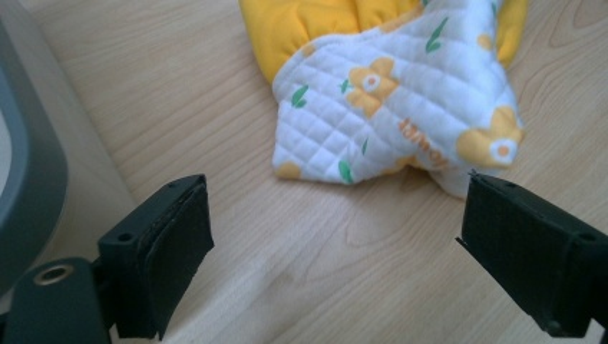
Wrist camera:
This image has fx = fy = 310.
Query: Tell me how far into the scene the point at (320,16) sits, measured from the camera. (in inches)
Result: 6.8 in.
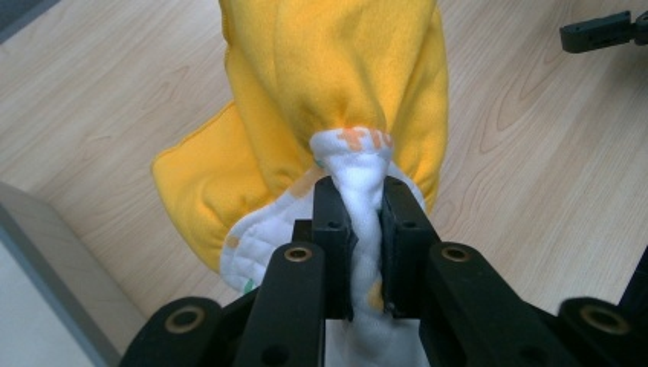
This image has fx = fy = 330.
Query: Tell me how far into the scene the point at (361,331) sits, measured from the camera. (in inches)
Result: 3.2 in.
